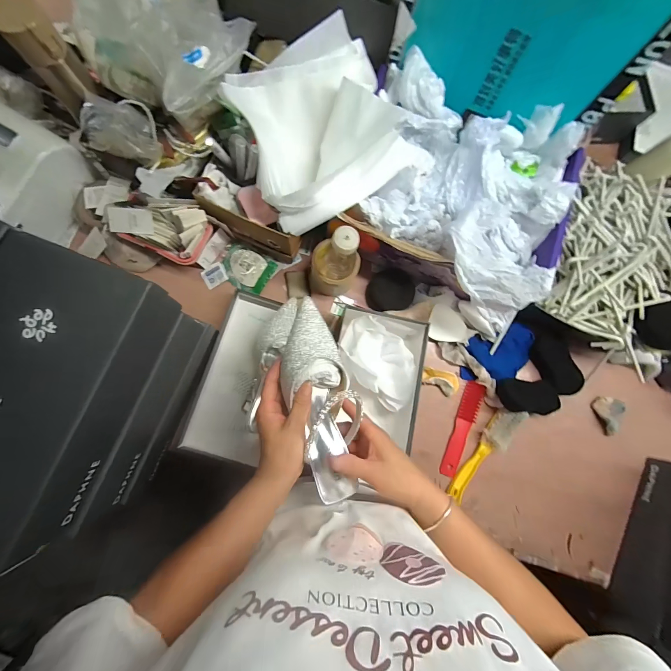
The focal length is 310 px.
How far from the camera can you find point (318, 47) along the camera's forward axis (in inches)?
20.42

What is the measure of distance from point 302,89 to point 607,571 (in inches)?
41.55

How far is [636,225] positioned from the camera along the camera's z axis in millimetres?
575

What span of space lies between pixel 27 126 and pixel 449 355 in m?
0.85

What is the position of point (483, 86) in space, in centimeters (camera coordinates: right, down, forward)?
(24.4, -41.1, 51.7)

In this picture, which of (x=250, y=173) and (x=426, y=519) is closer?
(x=426, y=519)

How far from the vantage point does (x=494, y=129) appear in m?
0.51

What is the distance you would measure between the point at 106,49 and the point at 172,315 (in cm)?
49.2

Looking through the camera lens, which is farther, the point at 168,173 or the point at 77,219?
the point at 77,219

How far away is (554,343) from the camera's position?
2.071 ft

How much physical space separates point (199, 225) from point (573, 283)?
2.217 ft

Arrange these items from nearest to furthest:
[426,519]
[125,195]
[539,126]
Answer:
[426,519], [539,126], [125,195]

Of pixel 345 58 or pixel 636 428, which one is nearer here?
pixel 345 58

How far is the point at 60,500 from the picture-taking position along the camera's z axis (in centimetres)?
33.1

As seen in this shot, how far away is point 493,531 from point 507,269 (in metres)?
0.48

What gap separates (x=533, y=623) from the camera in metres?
0.30

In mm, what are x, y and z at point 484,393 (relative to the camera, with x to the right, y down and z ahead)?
(298, 115, 625)

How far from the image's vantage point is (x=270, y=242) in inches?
22.94

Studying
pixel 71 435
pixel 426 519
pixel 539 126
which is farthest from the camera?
pixel 539 126

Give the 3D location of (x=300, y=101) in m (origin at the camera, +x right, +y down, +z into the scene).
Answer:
(-0.061, -0.409, 0.547)

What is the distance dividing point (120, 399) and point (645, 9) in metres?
0.78

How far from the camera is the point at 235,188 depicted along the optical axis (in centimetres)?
55.7

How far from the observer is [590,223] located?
55.0 cm
